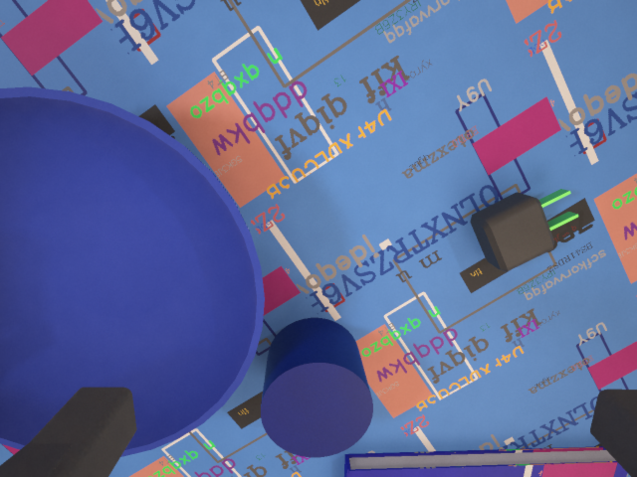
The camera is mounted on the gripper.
depth gap the spot at pixel (407, 443) vs the cylinder near (316, 390) ... 62 millimetres
camera depth of the bowl near (116, 269) ... 190 millimetres
closer one (the spot at pixel (374, 1), the spot at pixel (246, 234)) ... the spot at pixel (246, 234)
d(the plug near (517, 229), the bowl near (116, 269)) ... 192 millimetres
